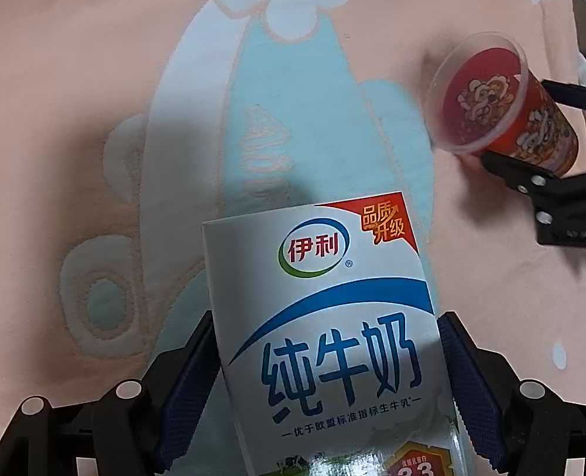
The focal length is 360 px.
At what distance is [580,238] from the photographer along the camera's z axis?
148 mm

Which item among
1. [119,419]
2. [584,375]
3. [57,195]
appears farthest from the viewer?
[584,375]

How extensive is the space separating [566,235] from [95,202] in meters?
0.24

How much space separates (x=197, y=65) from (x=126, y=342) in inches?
6.14

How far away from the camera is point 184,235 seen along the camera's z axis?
0.16 meters

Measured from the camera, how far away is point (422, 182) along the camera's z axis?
21.0cm

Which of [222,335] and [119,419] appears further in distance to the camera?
[222,335]

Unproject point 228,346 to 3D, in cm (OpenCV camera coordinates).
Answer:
(-1.8, 3.0, 9.5)

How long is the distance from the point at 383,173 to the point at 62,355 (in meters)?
0.19

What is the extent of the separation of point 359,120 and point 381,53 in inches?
2.84

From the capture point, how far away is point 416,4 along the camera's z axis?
23.4cm

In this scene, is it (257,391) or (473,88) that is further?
(473,88)

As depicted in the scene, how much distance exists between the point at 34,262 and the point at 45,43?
0.406ft

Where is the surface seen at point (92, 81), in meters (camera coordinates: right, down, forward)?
(-0.114, -0.084, 0.165)

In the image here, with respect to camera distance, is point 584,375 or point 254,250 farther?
point 584,375

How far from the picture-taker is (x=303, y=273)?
10.1 cm

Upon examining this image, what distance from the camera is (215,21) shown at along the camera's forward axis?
19.5cm

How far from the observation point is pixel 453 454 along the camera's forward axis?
3.40 inches

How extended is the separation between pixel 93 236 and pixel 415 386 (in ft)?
0.47

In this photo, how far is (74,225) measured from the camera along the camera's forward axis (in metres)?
0.14

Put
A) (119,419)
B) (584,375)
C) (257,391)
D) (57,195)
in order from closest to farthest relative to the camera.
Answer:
(119,419)
(257,391)
(57,195)
(584,375)

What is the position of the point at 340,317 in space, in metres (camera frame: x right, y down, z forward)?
(0.013, 0.022, 0.098)

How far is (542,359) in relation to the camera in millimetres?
191
